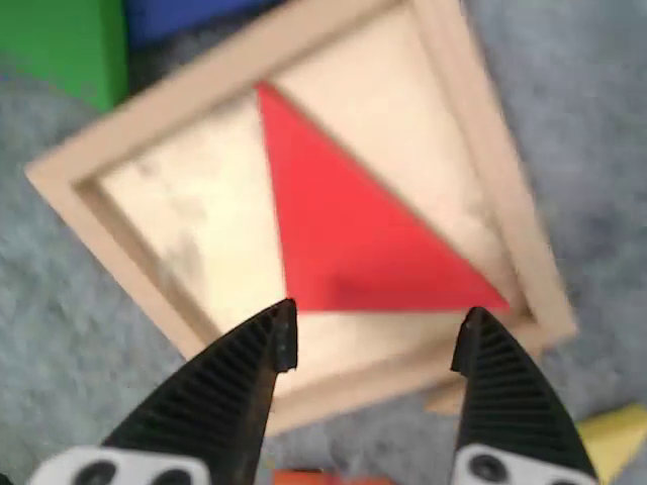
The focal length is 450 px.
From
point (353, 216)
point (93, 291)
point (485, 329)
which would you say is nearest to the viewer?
point (485, 329)

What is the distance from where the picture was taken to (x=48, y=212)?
145mm

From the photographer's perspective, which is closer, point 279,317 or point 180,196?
point 279,317

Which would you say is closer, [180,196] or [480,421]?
[480,421]

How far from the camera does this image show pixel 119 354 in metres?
0.171

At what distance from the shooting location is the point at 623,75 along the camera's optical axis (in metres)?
0.118

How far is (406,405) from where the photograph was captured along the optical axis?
0.178 m

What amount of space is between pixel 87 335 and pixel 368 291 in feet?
0.347

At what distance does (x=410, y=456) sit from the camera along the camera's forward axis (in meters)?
0.191

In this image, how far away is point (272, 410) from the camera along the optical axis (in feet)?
0.557

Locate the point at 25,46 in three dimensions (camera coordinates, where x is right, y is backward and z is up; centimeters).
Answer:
(-7.6, -11.1, 4.8)

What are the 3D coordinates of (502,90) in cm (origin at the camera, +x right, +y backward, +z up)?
(4.5, -12.1, 4.1)

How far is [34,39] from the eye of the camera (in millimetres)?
110

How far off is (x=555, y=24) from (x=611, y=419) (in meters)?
0.141

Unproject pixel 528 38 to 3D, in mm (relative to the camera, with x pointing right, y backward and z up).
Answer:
(49, -116, 52)

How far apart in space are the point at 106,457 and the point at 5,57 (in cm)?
11.1

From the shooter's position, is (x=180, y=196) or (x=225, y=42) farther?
(x=180, y=196)

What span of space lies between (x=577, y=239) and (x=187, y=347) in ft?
0.431

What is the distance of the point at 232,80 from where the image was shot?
11.4cm

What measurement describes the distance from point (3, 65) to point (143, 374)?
0.113 metres

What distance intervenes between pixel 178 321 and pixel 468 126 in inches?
4.27

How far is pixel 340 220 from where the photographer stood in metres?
0.132

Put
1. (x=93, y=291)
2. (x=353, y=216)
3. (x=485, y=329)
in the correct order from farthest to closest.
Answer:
(x=93, y=291) → (x=353, y=216) → (x=485, y=329)
